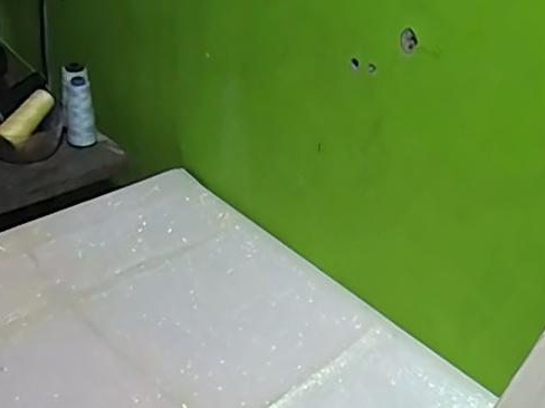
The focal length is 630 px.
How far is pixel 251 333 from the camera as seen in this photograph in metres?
0.734

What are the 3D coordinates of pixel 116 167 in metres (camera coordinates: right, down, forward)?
(-0.248, -0.058, 1.007)

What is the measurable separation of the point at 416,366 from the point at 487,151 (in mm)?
265

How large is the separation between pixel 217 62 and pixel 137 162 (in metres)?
0.247

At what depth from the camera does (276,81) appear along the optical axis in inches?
30.88

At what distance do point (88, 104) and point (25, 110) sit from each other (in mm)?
94

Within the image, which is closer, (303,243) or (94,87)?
(303,243)

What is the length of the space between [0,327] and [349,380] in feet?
1.289

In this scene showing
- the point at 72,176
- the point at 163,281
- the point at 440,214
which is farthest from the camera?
the point at 72,176

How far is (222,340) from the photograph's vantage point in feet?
2.362

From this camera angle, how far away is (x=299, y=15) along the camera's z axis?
2.295 ft

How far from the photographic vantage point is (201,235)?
0.863m

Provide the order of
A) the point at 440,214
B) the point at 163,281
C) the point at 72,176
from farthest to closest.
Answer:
the point at 72,176
the point at 163,281
the point at 440,214

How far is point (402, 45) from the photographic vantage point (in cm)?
62.4

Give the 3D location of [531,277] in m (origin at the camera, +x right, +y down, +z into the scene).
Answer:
(0.252, 0.071, 0.610)

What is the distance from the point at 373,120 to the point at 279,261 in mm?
247

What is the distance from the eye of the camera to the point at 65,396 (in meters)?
0.638

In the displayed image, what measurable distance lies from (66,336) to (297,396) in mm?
265

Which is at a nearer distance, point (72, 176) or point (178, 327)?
point (178, 327)

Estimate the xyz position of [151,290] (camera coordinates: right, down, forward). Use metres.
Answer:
(-0.149, 0.106, 0.776)

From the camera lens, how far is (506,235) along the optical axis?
0.616m

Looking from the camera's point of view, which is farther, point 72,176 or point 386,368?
point 72,176

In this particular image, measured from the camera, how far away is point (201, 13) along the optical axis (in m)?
0.849
